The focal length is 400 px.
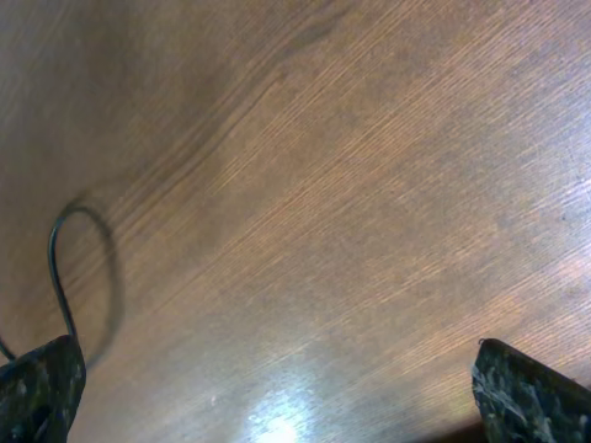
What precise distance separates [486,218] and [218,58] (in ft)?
0.746

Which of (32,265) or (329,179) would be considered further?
(32,265)

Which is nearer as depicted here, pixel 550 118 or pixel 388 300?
pixel 550 118

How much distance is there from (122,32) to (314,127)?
0.590ft

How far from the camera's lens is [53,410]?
0.268 ft

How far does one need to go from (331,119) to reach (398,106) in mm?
47

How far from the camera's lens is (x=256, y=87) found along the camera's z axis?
0.985ft

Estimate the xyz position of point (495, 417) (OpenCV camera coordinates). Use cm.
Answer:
(4.4, 4.3, 8.9)

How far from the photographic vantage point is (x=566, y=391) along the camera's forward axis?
7.0 cm

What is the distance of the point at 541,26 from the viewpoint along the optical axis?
0.786 ft

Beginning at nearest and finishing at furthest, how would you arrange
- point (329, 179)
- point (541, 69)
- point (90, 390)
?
point (541, 69)
point (329, 179)
point (90, 390)

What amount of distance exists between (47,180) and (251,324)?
0.822 feet

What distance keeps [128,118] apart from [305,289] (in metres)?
0.212

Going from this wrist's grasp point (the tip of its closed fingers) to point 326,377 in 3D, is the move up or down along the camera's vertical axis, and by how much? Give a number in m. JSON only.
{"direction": "down", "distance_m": 0.103}

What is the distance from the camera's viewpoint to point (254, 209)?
1.079 ft

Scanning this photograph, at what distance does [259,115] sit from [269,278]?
13.6 cm

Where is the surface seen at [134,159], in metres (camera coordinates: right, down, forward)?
(-0.144, -0.056, 0.351)

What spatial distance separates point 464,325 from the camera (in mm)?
305

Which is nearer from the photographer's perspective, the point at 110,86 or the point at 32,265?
the point at 110,86

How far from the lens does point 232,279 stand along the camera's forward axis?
0.356 meters

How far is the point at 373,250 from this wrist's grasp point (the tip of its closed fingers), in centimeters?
22.4

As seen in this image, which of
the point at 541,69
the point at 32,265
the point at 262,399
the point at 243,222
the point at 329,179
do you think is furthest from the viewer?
the point at 32,265

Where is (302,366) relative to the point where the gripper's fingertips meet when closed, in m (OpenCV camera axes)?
(0.010, 0.095, 0.265)

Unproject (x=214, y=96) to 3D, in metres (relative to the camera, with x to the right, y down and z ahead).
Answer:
(-0.064, -0.099, 0.312)

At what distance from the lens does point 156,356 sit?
41.2 cm

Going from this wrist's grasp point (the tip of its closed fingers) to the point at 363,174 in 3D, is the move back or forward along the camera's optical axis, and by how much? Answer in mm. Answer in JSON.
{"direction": "forward", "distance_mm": 200}

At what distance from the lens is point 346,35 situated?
0.272 meters
